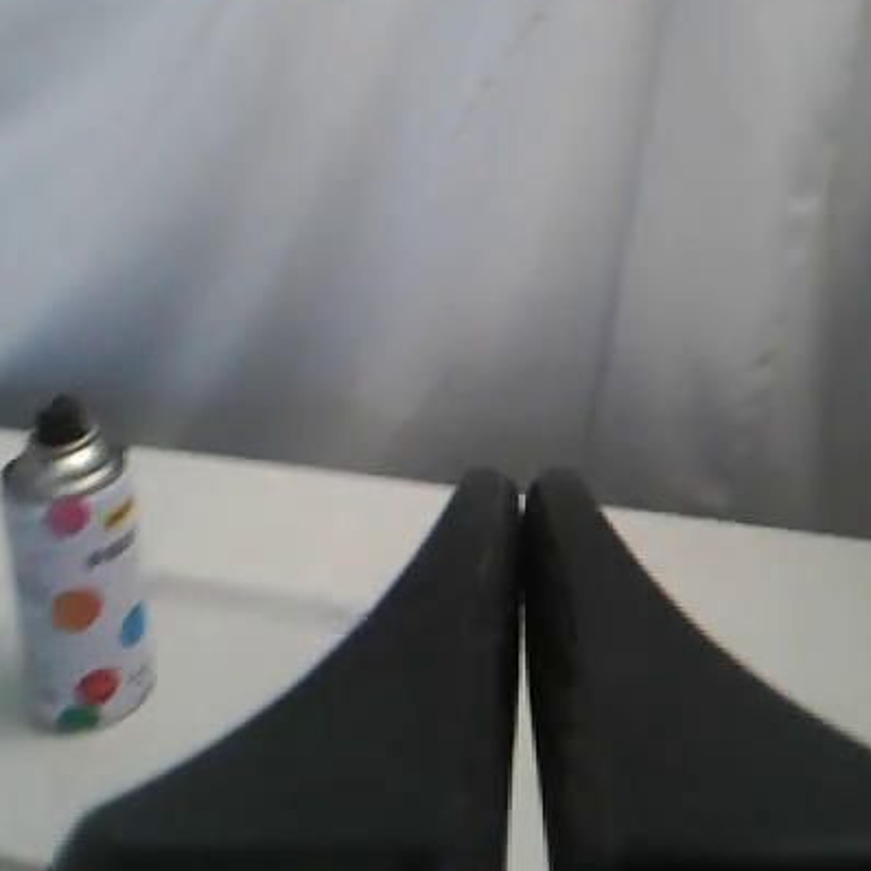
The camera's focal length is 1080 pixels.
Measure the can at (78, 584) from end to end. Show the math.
Physical span: about 16.8 cm
Endpoints: (56, 399), (96, 725)
Apparent span = sqrt((96 - 56)^2 + (725 - 399)^2) = 328 px
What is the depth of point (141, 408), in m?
0.993
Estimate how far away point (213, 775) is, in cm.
6.0
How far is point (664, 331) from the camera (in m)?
0.888
